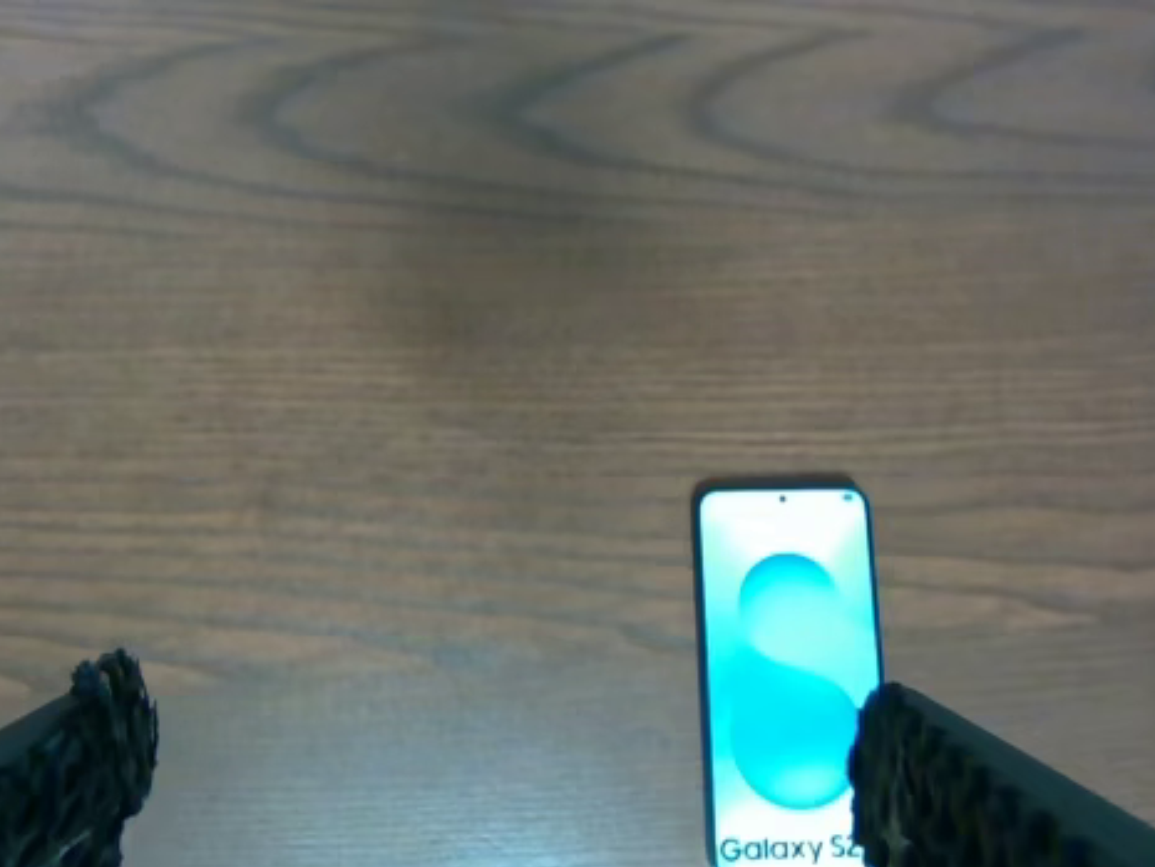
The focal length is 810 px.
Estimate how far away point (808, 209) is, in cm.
37.3
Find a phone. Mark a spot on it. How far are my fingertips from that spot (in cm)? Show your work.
Where the fingertips would meet: pixel (494, 733), depth ~ 9.5 cm
Phone: pixel (786, 582), depth ~ 33.4 cm
Forward = object depth - fingertip depth = 33.4 - 9.5 = 23.9 cm
Right of the fingertips ~ 11.9 cm
Down from the fingertips ~ 2.2 cm
Total distance = sqrt(forward**2 + right**2 + down**2) = sqrt(23.9**2 + 11.9**2 + 2.2**2) = 26.8 cm
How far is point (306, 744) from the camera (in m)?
0.323
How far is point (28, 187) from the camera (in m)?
0.356
